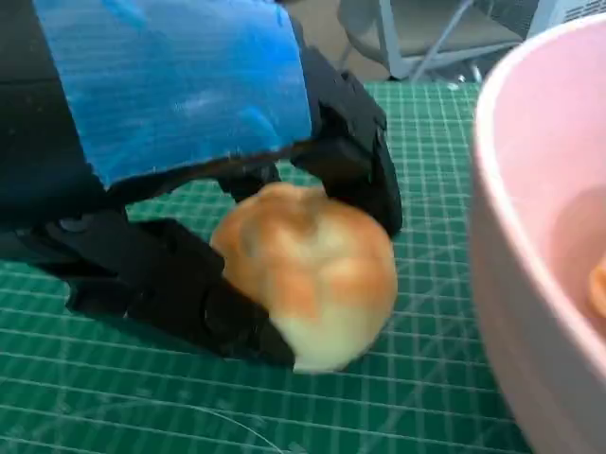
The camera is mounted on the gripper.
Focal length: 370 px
(1) From the camera, how far is the bowl at (540,237)?
[A] 7 centimetres [B] 29 centimetres [C] 14 centimetres [D] 4 centimetres
Solution: [C] 14 centimetres
(2) From the camera's point of view, is the bun at (308,274) more than 23 centimetres away?
[A] No [B] Yes
Solution: [A] No
(3) Determine whether the surface at (560,91) is positioned at a distance of less than 20 centimetres from the camera.
[A] No [B] Yes
Solution: [B] Yes
(4) how far the bun at (308,274) from the bowl at (540,237)
[A] 10 centimetres [B] 6 centimetres
Solution: [A] 10 centimetres
(5) How far back from the lens is the surface at (422,28)?
[A] 54 centimetres [B] 99 centimetres
Solution: [B] 99 centimetres
(6) Which lies at the greater depth: the surface at (133,343) or the surface at (402,201)?
[A] the surface at (133,343) [B] the surface at (402,201)
Solution: [B] the surface at (402,201)
(7) Tell me the distance between the camera and the surface at (526,215).
[A] 20 centimetres [B] 14 centimetres [C] 30 centimetres [D] 44 centimetres
Solution: [B] 14 centimetres
